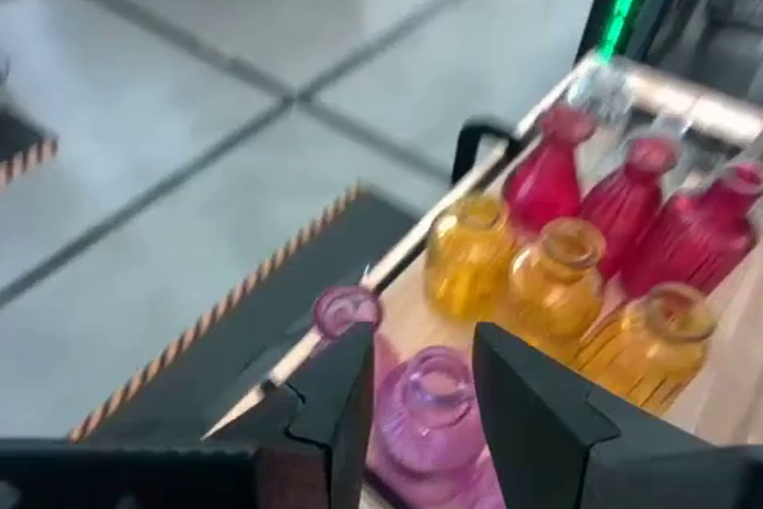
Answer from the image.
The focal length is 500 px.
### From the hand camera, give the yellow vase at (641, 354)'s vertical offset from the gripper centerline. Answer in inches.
Should be 3 in down.

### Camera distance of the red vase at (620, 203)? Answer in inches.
It's about 14 in away.

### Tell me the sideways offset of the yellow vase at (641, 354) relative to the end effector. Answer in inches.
Roughly 5 in right for the yellow vase at (641, 354).

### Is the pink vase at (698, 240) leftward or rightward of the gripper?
Right, as far as I can tell.

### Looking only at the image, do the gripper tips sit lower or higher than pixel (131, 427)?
The gripper tips are higher in the image.

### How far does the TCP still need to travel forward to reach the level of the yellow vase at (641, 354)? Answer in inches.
Close to 6 in.

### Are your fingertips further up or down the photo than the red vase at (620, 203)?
In the photo, the fingertips appear further down.

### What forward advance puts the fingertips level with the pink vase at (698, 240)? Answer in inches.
8 in.

